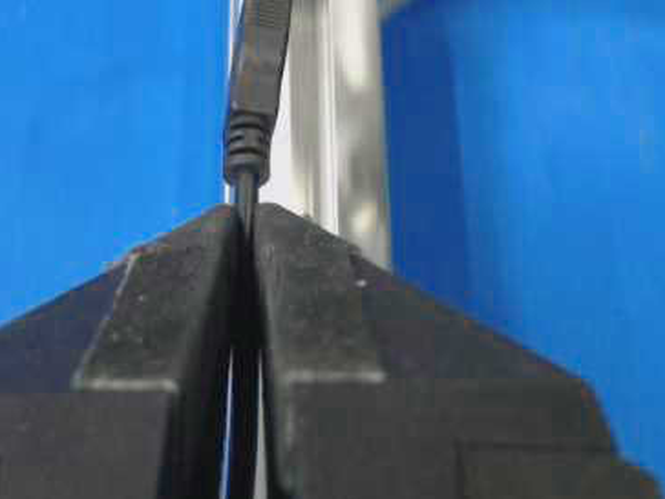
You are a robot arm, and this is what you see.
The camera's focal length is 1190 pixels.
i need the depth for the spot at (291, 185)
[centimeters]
22.3
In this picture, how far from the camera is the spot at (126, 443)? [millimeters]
83
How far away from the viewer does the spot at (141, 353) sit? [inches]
3.8
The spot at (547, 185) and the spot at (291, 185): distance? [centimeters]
6.9
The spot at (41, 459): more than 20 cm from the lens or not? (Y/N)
N.
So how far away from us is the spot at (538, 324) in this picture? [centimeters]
24.8
